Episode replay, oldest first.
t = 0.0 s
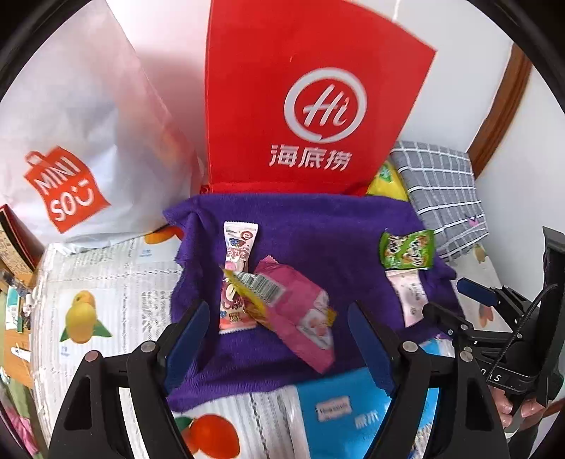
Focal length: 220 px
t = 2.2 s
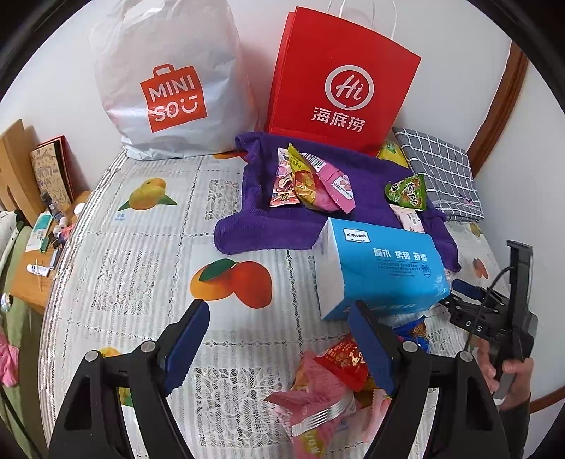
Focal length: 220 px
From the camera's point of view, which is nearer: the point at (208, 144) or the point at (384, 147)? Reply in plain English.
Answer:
The point at (208, 144) is closer to the camera.
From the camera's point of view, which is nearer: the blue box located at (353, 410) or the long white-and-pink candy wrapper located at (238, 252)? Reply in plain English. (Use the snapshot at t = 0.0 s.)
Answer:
That's the blue box.
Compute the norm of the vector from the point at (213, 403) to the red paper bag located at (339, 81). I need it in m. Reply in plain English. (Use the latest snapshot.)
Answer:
Close to 0.43 m.
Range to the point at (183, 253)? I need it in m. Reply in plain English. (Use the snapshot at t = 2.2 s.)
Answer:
Around 0.22 m.
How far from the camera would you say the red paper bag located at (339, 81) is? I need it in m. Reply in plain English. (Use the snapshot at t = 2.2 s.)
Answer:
Roughly 0.26 m from the viewpoint.
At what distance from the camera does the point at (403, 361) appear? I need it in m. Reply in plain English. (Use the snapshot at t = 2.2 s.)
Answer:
Close to 0.06 m.
